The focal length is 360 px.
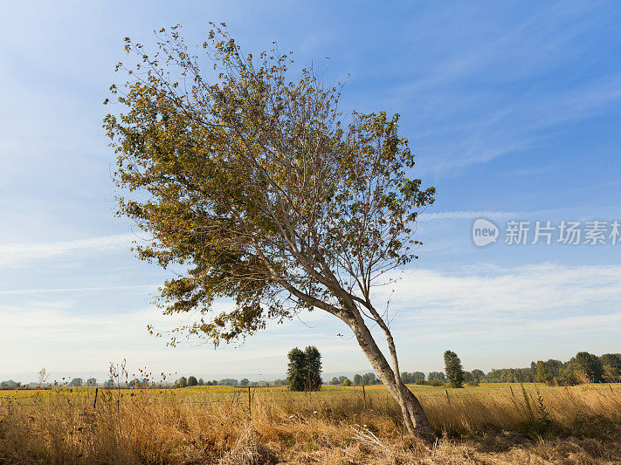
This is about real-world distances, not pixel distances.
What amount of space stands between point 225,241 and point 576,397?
13219 mm

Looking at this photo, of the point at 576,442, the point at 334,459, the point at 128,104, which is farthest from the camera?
the point at 128,104

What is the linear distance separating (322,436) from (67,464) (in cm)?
516

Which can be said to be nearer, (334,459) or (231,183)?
(334,459)

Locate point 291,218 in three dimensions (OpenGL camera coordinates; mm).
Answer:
(-541, 406, -10245)

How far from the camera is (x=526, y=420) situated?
1032cm

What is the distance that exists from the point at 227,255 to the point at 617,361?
328 feet

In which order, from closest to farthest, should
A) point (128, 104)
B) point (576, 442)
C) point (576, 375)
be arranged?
point (576, 442) → point (128, 104) → point (576, 375)

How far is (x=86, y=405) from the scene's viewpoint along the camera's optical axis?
7.98 metres

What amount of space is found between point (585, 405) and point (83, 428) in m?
14.5

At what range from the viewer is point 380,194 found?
10.2m

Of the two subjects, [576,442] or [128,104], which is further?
[128,104]

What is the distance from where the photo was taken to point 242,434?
8.25m

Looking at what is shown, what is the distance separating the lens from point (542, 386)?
49928 millimetres

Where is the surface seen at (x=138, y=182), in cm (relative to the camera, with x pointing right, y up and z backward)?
(-533, 155, -1136)

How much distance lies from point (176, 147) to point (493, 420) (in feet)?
39.0

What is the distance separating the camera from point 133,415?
7.93m

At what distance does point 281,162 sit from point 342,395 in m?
8.22

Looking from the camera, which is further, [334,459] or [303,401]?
[303,401]

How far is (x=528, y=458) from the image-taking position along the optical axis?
24.0 ft

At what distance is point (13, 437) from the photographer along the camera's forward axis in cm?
704

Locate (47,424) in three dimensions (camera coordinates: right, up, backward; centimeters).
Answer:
(-520, -379, -729)

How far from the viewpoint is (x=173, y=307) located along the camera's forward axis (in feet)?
37.7
